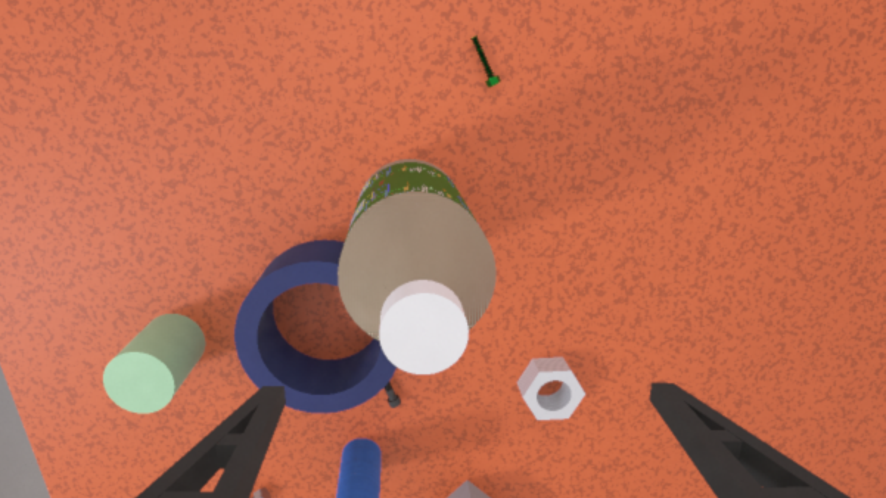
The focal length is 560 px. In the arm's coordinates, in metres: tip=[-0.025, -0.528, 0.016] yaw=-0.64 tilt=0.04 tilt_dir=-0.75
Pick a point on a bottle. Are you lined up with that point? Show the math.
Bottle: at (416, 255)
Where the gripper would land: (434, 254)
Offset right in the image: about -0.007 m
Offset up in the image: about 0.000 m
Image right, in the arm's axes = (cos(yaw), sin(yaw)) = (cos(-0.64), sin(-0.64)) = (0.802, -0.597)
Image up, in the arm's axes = (-sin(yaw), cos(yaw)) = (0.597, 0.802)
Move = offset right * image right + offset up * image up = -0.007 * (0.802, -0.597) + 0.000 * (0.597, 0.802) = (-0.006, 0.004) m
New position = tip + move = (-0.025, -0.528) + (-0.006, 0.004) = (-0.031, -0.524) m
Length of the move = sqrt((-0.006)^2 + 0.004^2) = 0.007 m
Lined up (within 0.02 m)? 0.007 < 0.02, so yes
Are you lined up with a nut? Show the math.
Nut: at (553, 401)
Where the gripper would land: (434, 254)
Offset right in the image: about 0.096 m
Offset up in the image: about -0.161 m
Image right, in the arm's axes = (cos(yaw), sin(yaw)) = (cos(-0.64), sin(-0.64)) = (0.802, -0.597)
Image up, in the arm's axes = (-sin(yaw), cos(yaw)) = (0.597, 0.802)
Move = offset right * image right + offset up * image up = 0.096 * (0.802, -0.597) + (-0.161) * (0.597, 0.802) = (-0.019, -0.186) m
New position = tip + move = (-0.025, -0.528) + (-0.019, -0.186) = (-0.044, -0.714) m
Length of the move = sqrt((-0.019)^2 + (-0.186)^2) = 0.187 m
Lined up (within 0.02 m)? 0.187 >= 0.02, so no
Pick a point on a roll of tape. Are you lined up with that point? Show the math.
Roll of tape: at (291, 364)
Where the gripper would land: (434, 254)
Offset right in the image: about -0.089 m
Offset up in the image: about -0.117 m
Image right, in the arm's axes = (cos(yaw), sin(yaw)) = (cos(-0.64), sin(-0.64)) = (0.802, -0.597)
Image up, in the arm's axes = (-sin(yaw), cos(yaw)) = (0.597, 0.802)
Move = offset right * image right + offset up * image up = -0.089 * (0.802, -0.597) + (-0.117) * (0.597, 0.802) = (-0.141, -0.041) m
New position = tip + move = (-0.025, -0.528) + (-0.141, -0.041) = (-0.166, -0.569) m
Length of the move = sqrt((-0.141)^2 + (-0.041)^2) = 0.147 m
Lined up (within 0.02 m)? 0.147 >= 0.02, so no
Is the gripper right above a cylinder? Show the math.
Cylinder: at (154, 364)
Where the gripper would land: (434, 254)
Offset right in the image: about -0.161 m
Offset up in the image: about -0.095 m
Image right, in the arm's axes = (cos(yaw), sin(yaw)) = (cos(-0.64), sin(-0.64)) = (0.802, -0.597)
Image up, in the arm's axes = (-sin(yaw), cos(yaw)) = (0.597, 0.802)
Move = offset right * image right + offset up * image up = -0.161 * (0.802, -0.597) + (-0.095) * (0.597, 0.802) = (-0.186, 0.020) m
New position = tip + move = (-0.025, -0.528) + (-0.186, 0.020) = (-0.211, -0.508) m
Length of the move = sqrt((-0.186)^2 + 0.020^2) = 0.187 m
Lined up (within 0.02 m)? 0.187 >= 0.02, so no
